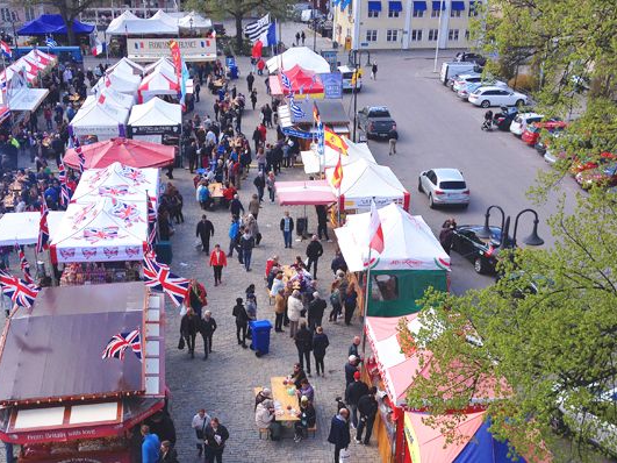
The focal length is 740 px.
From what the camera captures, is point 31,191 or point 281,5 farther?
point 281,5

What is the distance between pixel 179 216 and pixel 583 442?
56.2 ft

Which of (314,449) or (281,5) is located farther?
(281,5)

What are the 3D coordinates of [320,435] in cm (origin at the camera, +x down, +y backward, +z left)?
(399, -1451, -23)

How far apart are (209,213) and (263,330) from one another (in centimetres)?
948

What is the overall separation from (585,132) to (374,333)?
219 inches

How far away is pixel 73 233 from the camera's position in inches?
707

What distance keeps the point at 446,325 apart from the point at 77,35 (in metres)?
47.3

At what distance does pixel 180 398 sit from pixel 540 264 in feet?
27.1

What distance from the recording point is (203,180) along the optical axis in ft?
84.5

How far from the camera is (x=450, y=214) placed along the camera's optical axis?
85.0 feet

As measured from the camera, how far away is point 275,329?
18.2 meters

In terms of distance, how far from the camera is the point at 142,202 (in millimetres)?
19736

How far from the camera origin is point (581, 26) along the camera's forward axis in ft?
36.0

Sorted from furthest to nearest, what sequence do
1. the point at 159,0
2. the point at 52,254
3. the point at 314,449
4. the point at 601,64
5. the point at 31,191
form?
the point at 159,0 → the point at 31,191 → the point at 52,254 → the point at 314,449 → the point at 601,64

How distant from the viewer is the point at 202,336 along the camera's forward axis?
55.7 feet

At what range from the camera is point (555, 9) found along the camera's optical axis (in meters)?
12.6

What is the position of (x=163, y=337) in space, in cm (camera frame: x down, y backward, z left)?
(208, -1448, 284)

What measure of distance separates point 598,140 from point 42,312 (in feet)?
34.0

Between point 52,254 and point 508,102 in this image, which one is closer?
point 52,254

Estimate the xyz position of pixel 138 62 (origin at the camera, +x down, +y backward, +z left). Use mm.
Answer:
(-9864, -43188, 9900)

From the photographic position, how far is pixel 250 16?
2561 inches

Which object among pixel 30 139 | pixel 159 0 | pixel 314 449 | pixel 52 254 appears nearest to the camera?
pixel 314 449
